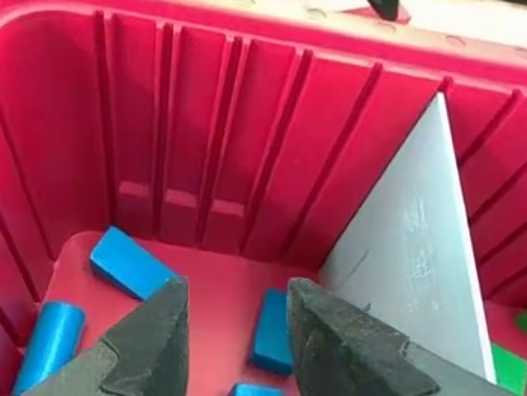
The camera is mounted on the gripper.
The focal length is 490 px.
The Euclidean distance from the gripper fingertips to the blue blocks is 250 mm.
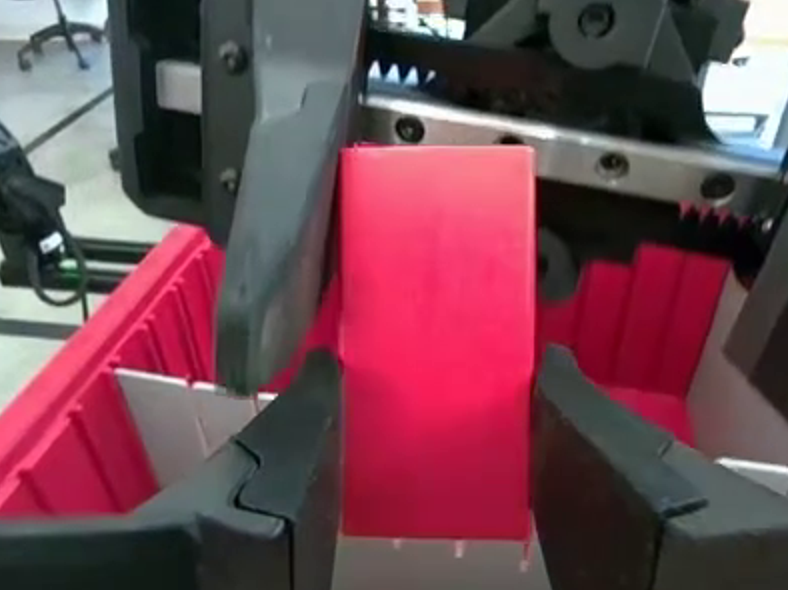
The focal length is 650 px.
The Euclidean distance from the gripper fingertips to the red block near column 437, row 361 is 7 mm.
